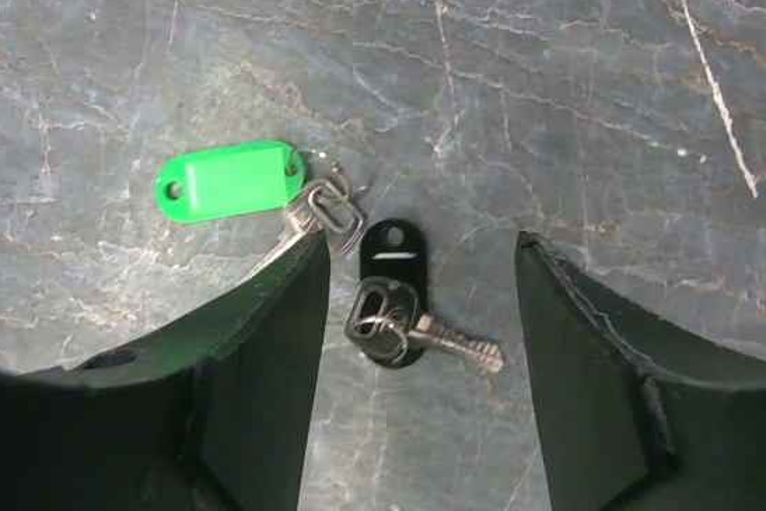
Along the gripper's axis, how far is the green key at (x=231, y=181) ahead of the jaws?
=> around 3.7 cm
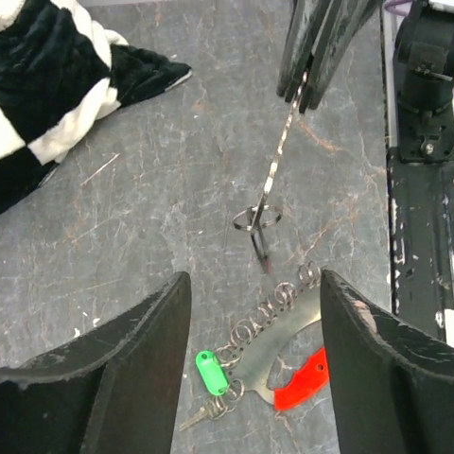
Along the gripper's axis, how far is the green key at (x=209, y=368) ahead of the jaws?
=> around 7.6 cm
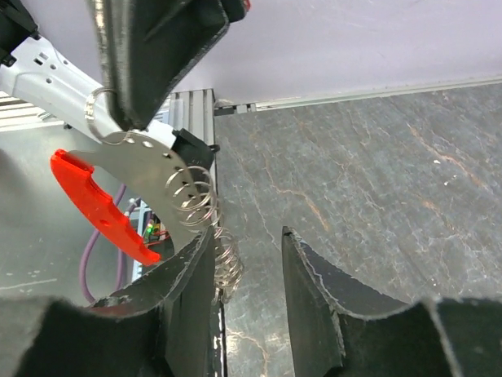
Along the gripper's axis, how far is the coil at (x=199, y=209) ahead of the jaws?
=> around 2.3 cm
